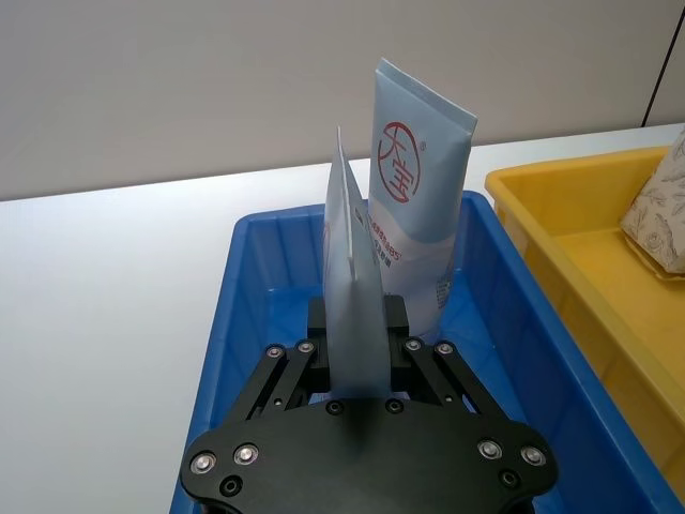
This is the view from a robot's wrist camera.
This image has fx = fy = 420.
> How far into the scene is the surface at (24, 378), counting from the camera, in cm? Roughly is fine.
28 cm
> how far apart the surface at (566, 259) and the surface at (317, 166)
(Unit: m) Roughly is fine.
0.30 m
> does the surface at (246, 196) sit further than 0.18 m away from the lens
yes
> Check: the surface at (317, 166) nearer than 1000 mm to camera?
yes
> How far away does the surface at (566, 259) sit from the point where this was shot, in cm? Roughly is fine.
25 cm
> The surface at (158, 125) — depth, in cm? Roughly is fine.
43 cm
